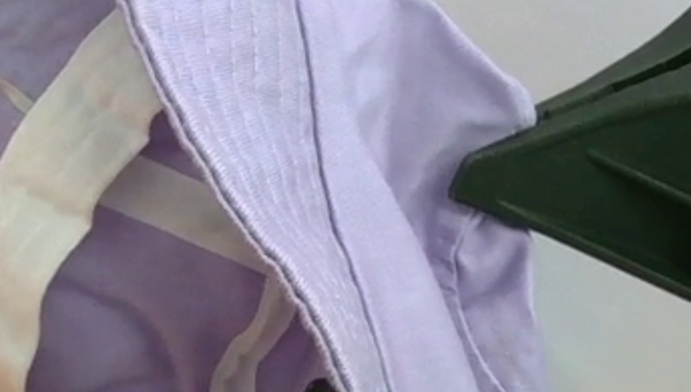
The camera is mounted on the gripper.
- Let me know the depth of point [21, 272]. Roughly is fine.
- Around 0.16 m.
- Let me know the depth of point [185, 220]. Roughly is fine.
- Around 0.16 m.
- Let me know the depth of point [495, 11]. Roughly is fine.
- Around 0.75 m.
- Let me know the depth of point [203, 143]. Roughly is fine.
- Around 0.14 m.
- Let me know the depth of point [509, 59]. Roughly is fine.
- Around 0.76 m.
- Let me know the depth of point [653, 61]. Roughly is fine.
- Around 0.23 m.
